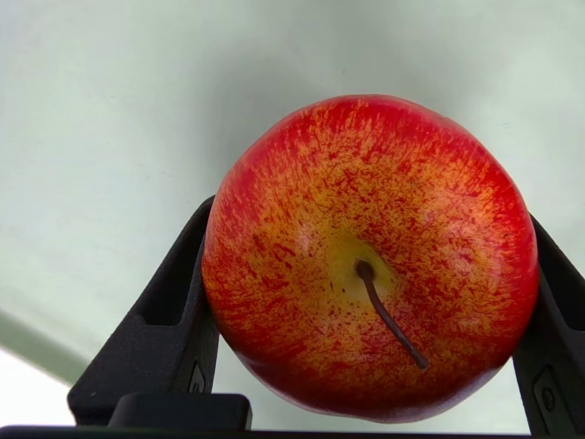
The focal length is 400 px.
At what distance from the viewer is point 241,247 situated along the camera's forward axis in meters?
0.078

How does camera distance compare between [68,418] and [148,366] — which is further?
[68,418]

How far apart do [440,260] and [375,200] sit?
16 mm

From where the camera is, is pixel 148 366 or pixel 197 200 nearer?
pixel 148 366

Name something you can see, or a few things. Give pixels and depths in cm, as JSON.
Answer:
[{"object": "round red apple", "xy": [369, 256], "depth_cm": 7.5}]

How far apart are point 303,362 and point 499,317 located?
3.9 centimetres

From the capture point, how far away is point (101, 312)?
0.645 feet

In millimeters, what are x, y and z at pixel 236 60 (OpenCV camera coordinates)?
(-23, -66, 167)

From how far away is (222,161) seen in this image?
0.577 feet

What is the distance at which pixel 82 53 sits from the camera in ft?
0.567

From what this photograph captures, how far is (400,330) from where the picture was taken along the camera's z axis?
0.071 metres

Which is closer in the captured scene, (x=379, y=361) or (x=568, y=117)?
(x=379, y=361)

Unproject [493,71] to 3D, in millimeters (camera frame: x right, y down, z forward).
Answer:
(83, -61, 156)

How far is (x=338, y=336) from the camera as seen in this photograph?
0.077 m

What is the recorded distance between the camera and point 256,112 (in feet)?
0.558

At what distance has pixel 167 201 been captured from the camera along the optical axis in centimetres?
18.2

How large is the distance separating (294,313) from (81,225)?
0.148 metres
